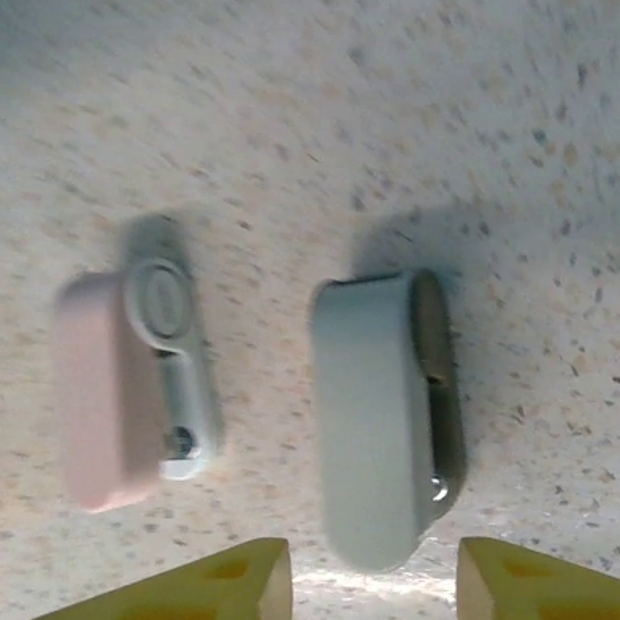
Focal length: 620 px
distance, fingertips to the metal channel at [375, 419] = 4.2 centimeters
